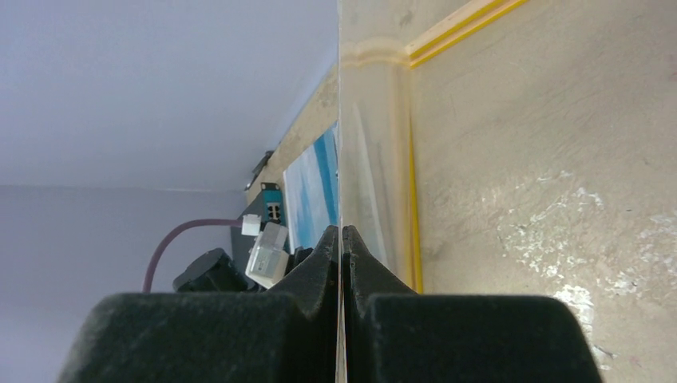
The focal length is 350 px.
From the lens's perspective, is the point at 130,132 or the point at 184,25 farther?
the point at 130,132

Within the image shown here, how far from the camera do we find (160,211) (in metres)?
0.910

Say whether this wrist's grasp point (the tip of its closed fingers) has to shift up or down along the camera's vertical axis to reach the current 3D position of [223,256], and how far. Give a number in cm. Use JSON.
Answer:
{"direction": "down", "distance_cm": 5.0}

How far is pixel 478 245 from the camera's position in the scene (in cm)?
33.5

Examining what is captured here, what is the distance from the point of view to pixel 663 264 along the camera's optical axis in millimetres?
219

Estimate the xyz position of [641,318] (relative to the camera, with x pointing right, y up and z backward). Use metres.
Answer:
(0.197, -0.081, -0.227)

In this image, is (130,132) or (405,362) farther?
(130,132)

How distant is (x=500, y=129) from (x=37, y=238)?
95.1 cm

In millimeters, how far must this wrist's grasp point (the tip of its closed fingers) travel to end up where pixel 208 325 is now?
118

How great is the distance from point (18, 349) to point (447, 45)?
0.944m

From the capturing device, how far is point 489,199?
325 millimetres

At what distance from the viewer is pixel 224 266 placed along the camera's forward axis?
1.232ft

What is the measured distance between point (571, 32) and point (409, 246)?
0.255 meters

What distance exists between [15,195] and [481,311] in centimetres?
105.2

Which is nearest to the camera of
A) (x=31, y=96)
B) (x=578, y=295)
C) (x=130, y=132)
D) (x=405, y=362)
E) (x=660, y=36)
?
(x=405, y=362)

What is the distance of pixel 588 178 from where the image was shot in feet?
0.835

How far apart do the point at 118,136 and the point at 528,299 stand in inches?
32.00

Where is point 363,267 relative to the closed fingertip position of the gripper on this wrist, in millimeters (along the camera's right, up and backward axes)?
(7, -4, 54)

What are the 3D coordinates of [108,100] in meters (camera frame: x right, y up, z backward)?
(-0.405, 0.166, -0.589)

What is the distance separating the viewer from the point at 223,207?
3.280 feet

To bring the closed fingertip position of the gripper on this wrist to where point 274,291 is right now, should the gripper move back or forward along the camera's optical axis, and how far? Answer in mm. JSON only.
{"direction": "back", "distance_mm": 71}

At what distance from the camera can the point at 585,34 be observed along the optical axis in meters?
0.256

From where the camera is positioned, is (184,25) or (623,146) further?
(184,25)

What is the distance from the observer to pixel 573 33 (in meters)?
0.263

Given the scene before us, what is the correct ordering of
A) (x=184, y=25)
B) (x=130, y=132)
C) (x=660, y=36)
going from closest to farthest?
(x=660, y=36), (x=184, y=25), (x=130, y=132)

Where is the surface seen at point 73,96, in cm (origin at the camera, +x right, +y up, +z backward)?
(-44.9, 16.6, -56.5)

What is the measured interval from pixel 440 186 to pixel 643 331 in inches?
8.01
